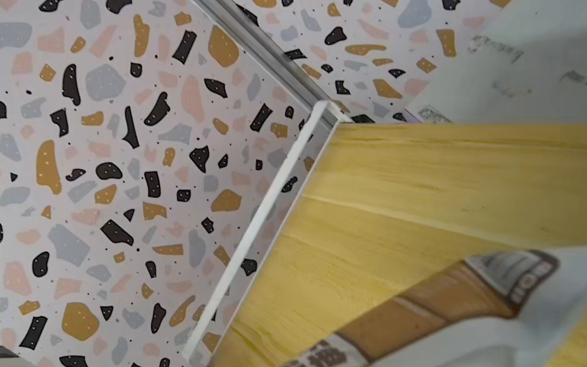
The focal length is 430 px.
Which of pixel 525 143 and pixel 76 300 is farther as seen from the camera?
pixel 76 300

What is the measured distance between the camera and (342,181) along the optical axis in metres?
0.303

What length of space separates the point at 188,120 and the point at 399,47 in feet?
1.115

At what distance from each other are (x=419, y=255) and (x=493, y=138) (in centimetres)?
6.7

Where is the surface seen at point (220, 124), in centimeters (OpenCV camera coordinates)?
(-13.6, -9.6, 76.5)

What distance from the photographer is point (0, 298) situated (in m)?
0.559

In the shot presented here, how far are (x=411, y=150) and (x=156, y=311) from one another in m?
0.579

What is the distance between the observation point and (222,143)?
76.9cm

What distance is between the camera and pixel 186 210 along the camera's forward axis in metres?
0.735

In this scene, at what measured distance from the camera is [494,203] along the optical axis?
0.223 metres

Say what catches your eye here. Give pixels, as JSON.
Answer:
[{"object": "pouch", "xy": [430, 353]}]

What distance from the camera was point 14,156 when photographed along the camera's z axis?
0.569 metres

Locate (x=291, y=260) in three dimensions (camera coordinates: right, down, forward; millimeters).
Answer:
(-3, 50, 295)

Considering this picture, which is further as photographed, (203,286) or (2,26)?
(203,286)

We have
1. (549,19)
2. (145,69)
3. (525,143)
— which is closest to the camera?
(525,143)

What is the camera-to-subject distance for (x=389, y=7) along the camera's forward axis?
2.027ft

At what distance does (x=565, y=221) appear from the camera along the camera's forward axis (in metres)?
0.198

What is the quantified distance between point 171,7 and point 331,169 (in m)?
0.511
